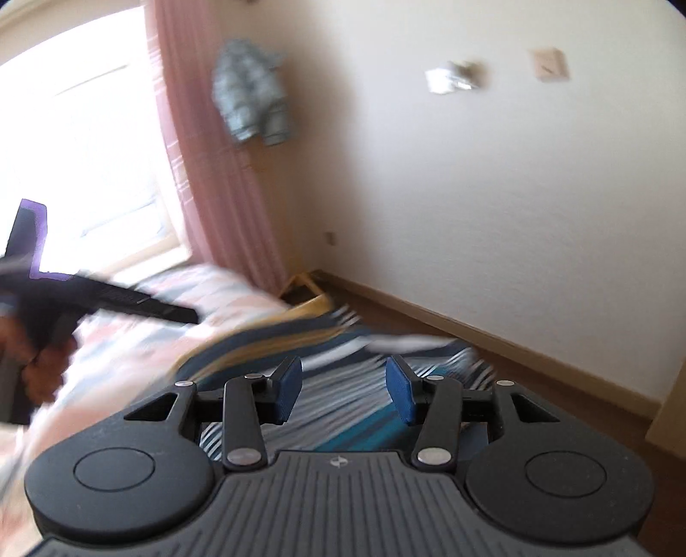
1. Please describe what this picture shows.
The picture shows a black gripper with blue-tipped jaws in front of a striped cloth item in a bedroom, with a hand holding a dark device at the left beside a bed and a bright window.
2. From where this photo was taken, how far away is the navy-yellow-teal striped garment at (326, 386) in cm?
24 centimeters
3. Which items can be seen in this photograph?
A striped cloth item, a bed with a patterned cover, a pink curtain, a window, a hanging cloth item, wall fixtures, a hand holding a dark device, and a black gripper are visible.
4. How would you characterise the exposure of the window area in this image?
Overexposed and bright white.
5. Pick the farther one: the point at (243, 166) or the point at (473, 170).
The point at (243, 166)
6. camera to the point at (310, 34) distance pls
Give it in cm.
130 centimeters
